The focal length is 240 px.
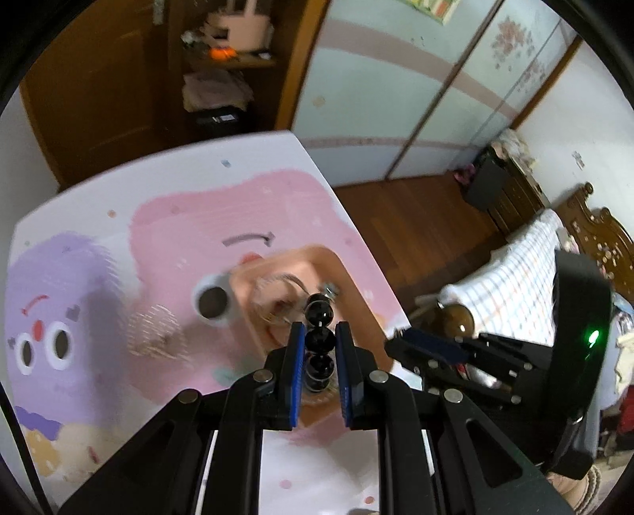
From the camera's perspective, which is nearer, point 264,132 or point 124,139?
point 264,132

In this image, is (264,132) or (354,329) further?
(264,132)

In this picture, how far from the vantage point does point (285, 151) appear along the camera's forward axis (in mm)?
425

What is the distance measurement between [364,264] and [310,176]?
186mm

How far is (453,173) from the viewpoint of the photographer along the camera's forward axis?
1.894m

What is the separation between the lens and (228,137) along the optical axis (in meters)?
0.927

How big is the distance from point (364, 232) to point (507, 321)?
84.4 cm

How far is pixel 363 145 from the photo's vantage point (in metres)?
1.098

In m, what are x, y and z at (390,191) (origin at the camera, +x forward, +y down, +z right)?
(1.492, -0.510, 0.489)

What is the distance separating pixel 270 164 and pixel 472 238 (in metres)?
1.720

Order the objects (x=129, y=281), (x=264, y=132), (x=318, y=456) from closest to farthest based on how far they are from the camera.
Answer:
(x=318, y=456) < (x=129, y=281) < (x=264, y=132)

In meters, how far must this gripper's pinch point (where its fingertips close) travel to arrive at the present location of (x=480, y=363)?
0.128

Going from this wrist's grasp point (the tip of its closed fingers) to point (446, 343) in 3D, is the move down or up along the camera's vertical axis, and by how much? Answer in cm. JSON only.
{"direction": "down", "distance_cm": 2.1}

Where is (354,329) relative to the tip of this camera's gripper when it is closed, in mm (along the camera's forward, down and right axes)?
(168, 42, 49)

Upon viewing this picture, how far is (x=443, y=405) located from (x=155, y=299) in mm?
306

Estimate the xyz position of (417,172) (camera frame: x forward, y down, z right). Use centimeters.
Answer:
(158.9, -71.5, 75.2)

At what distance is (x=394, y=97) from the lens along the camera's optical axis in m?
0.838

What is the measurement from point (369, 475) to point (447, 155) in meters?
1.967

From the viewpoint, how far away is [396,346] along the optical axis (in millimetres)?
168

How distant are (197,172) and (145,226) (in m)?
0.128

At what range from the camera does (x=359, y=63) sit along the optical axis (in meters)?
0.625

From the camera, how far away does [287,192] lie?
1.240ft

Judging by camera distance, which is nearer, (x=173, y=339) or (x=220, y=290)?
(x=173, y=339)

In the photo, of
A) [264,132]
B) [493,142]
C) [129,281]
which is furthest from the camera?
[493,142]

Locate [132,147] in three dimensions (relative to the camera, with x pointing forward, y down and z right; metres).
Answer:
(1.009, -0.724, -1.086)

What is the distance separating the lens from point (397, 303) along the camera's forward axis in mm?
336

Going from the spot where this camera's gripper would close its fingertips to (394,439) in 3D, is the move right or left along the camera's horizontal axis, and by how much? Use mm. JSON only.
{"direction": "right", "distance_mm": 21}
